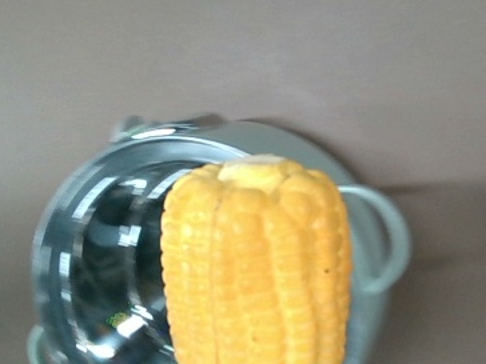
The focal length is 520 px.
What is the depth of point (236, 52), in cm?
43.8
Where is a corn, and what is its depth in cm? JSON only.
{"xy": [257, 231], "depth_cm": 12.2}
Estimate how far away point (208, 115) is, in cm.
45.6
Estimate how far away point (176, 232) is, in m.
0.128
